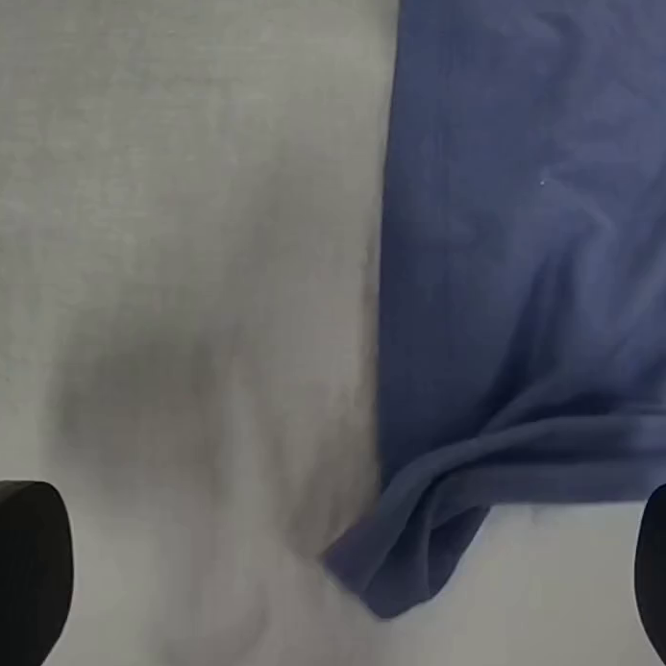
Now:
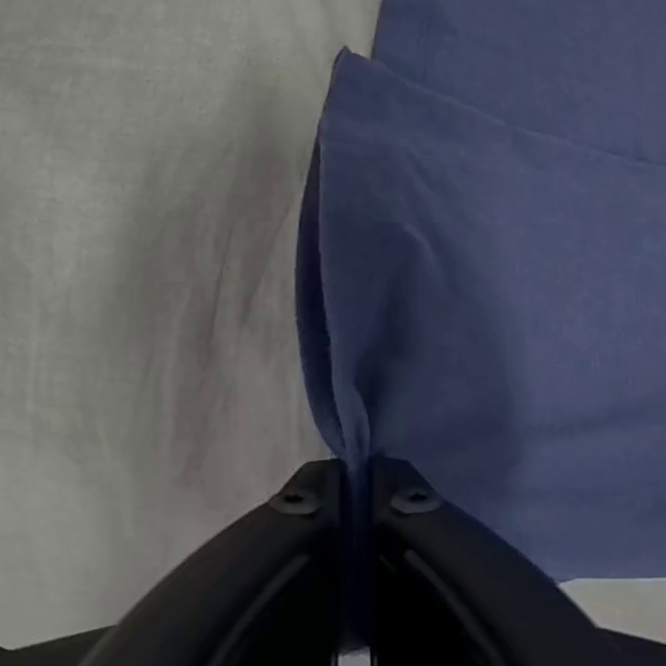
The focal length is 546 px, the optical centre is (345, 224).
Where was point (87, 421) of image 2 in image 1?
[197, 75]
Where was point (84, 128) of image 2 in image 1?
out of view
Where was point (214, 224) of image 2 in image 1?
out of view
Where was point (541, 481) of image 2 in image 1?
[553, 125]
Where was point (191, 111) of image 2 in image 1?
out of view
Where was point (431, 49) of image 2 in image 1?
out of view
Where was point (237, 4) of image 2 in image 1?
out of view
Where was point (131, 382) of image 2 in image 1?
[233, 50]
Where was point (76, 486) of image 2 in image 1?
[182, 118]
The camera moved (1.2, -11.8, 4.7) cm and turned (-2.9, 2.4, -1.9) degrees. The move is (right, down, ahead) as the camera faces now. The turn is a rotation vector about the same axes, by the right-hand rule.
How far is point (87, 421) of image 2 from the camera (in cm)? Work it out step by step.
In image 1: (197, 75)
Lens distortion: too large to triangulate
Estimated depth ≈ 13.3 cm
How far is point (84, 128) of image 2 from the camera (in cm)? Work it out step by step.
In image 1: out of view, so can't triangulate
Estimated depth ≈ 16.3 cm
